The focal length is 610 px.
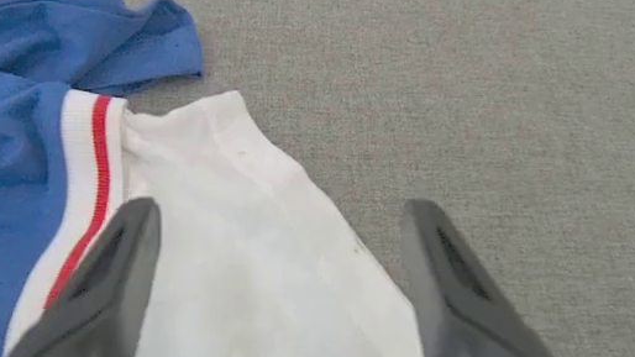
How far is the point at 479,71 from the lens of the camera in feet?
0.907

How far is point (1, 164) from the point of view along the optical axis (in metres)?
0.189

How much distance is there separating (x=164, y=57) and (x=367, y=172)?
9.3cm

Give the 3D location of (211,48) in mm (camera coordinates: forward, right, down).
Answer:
(265, -47, -57)

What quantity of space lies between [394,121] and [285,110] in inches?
1.76

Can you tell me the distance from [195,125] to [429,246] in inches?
5.46

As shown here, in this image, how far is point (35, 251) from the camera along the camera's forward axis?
0.189 metres

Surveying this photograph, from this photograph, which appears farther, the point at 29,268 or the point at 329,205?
the point at 329,205

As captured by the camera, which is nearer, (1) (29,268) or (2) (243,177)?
(1) (29,268)

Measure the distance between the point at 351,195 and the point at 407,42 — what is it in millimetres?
96

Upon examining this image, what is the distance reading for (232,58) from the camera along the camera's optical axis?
262mm

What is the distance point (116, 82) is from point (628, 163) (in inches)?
8.14

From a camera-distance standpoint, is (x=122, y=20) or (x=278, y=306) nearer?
(x=278, y=306)

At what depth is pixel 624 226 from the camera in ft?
0.760

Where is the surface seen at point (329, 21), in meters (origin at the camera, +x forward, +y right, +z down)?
(0.286, 0.005, -0.074)

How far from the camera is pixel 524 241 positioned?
223 mm

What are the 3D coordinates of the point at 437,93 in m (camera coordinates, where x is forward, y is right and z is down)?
(0.265, 0.051, -0.037)

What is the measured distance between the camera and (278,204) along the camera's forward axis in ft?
0.688

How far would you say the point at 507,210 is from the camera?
0.229 metres

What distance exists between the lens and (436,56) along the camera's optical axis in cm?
28.0
